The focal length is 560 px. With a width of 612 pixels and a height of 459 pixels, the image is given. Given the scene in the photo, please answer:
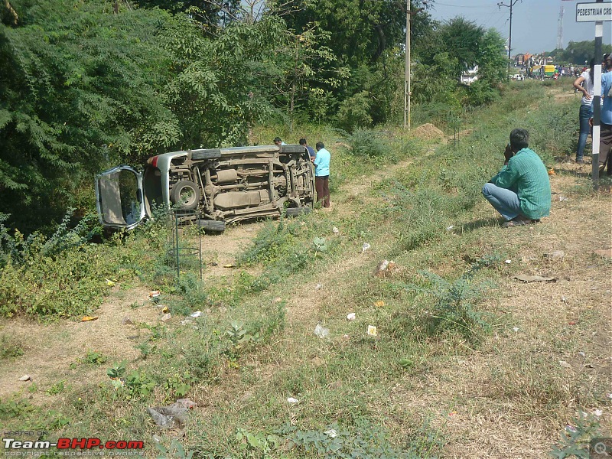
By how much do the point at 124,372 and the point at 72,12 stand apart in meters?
6.78

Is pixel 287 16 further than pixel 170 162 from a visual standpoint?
Yes

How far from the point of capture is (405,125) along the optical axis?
1005 inches

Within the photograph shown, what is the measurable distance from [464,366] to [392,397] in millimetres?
694

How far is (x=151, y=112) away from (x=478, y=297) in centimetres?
857

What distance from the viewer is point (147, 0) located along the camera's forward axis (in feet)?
72.1

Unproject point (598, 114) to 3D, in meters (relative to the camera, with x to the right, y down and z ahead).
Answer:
(4.70, -1.85, 8.91)

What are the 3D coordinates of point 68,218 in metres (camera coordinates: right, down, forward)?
(-3.70, -0.17, 8.66)

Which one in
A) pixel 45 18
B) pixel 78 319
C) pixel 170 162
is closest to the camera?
pixel 78 319

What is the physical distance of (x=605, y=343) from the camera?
447 cm

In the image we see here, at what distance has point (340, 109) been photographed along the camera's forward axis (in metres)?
26.2

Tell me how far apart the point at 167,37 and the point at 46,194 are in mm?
6213

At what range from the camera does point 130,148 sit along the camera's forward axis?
40.4 ft

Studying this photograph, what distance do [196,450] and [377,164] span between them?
1453 centimetres

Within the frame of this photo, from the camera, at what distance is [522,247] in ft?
21.7

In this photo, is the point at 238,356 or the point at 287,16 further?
the point at 287,16

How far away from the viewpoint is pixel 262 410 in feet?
14.6

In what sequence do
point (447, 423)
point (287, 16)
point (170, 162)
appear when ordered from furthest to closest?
1. point (287, 16)
2. point (170, 162)
3. point (447, 423)

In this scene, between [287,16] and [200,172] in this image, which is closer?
[200,172]

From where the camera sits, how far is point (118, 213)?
432 inches

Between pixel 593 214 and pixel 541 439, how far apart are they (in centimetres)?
481

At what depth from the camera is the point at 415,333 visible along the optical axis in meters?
5.23

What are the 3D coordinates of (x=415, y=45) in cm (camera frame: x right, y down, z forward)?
(642, -1083, 3269)
